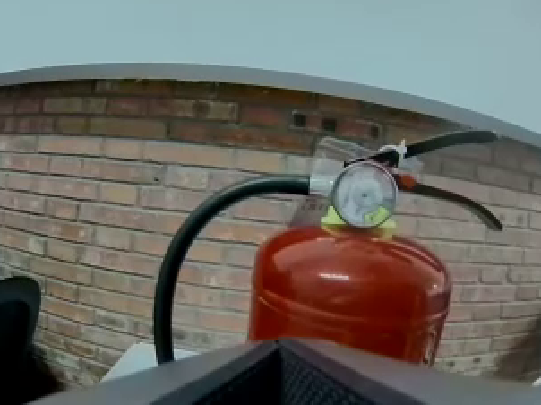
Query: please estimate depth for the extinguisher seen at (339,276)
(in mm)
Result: 129 millimetres
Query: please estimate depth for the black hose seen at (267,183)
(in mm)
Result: 179 millimetres
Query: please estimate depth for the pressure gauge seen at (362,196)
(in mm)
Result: 148 millimetres
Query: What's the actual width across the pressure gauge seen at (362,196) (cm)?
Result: 3.7 centimetres
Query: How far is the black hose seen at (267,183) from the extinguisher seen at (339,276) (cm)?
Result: 8.0 centimetres
